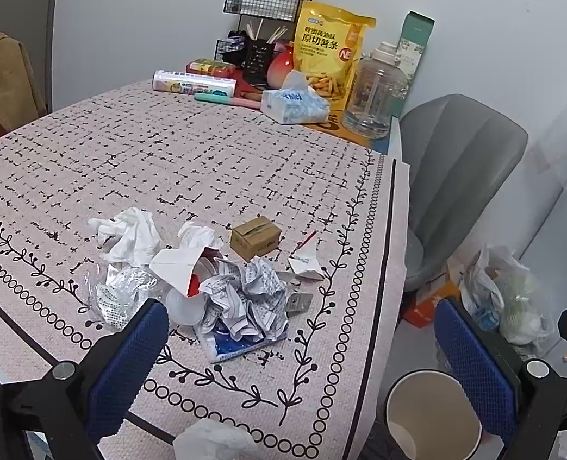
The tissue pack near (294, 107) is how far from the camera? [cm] Around 67.6 cm.
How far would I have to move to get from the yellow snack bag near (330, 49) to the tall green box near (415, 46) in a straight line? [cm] Close to 31.9 cm.
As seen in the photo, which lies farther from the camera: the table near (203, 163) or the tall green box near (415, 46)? That's the tall green box.
